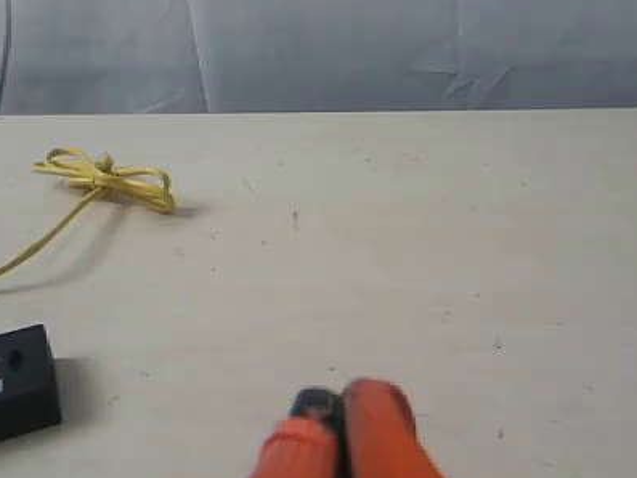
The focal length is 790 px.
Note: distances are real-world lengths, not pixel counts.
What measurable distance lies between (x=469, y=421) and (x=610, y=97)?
465 millimetres

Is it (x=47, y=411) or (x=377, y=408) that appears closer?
(x=377, y=408)

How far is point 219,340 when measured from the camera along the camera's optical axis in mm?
425

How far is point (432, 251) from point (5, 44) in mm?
502

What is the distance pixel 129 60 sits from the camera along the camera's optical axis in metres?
0.76

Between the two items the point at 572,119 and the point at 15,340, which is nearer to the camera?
the point at 15,340

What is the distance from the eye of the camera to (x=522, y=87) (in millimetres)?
729

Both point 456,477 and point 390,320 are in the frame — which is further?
point 390,320

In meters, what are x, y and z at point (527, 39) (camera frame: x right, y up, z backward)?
(0.187, 0.180, -0.704)

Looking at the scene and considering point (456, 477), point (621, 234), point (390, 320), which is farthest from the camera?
point (621, 234)

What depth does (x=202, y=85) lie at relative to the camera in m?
0.77

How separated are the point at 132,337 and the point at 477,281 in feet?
0.64

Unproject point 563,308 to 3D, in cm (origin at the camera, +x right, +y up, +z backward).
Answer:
(13.4, -3.8, -42.8)

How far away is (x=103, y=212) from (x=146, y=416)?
21.3 centimetres

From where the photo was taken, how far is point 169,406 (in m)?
0.39

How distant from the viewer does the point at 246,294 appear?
460 millimetres

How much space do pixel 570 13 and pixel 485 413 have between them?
44.9 cm

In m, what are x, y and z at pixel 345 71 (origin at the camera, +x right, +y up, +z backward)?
(0.026, 0.157, -0.740)

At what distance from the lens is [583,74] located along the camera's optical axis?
2.347ft

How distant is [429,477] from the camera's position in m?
0.09

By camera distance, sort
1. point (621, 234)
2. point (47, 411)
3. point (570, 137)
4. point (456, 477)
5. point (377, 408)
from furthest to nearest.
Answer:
point (570, 137) → point (621, 234) → point (47, 411) → point (456, 477) → point (377, 408)

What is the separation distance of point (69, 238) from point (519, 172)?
313 millimetres

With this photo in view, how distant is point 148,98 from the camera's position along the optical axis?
779 mm
